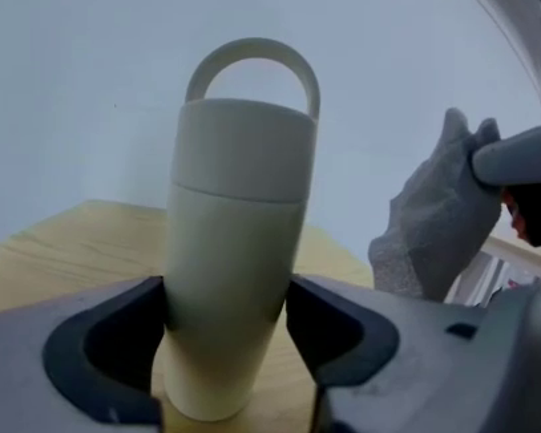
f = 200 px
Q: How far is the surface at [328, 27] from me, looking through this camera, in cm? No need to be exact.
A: I'd say 40 centimetres.
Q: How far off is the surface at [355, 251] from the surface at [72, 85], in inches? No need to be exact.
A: Best guess: 37 inches.
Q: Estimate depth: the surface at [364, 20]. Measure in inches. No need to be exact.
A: 17 inches.
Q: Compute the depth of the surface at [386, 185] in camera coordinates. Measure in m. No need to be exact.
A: Roughly 0.59 metres.
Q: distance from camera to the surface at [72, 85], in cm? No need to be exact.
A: Looks like 27 centimetres.
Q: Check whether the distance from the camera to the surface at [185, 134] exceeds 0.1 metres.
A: no
